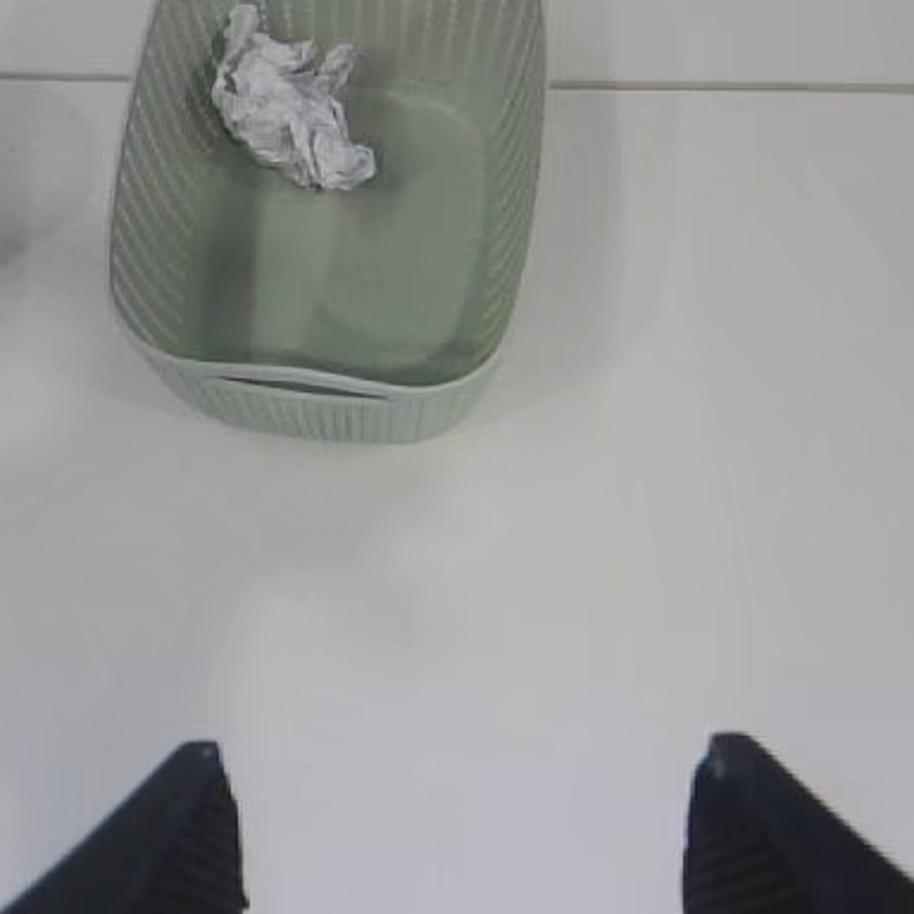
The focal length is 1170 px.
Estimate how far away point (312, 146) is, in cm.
49.2
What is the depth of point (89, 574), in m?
0.479
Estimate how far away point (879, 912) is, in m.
0.083
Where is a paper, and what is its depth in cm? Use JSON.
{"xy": [277, 94], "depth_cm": 48.9}
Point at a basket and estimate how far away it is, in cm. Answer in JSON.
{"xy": [298, 310], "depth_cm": 51.9}
